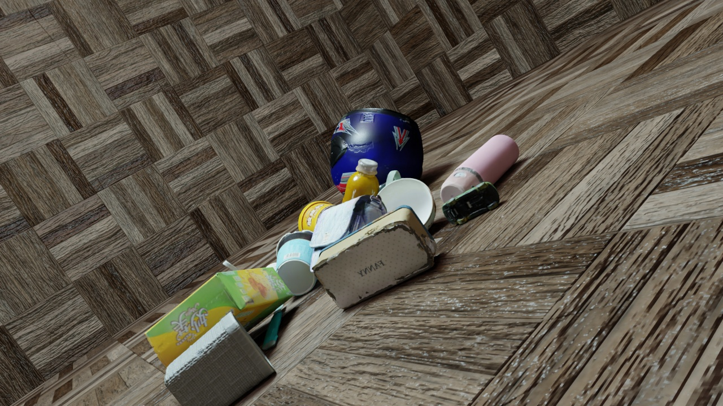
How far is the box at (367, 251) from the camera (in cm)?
74.0
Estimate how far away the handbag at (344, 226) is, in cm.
89.8
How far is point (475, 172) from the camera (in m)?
0.882
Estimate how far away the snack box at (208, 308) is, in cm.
85.6
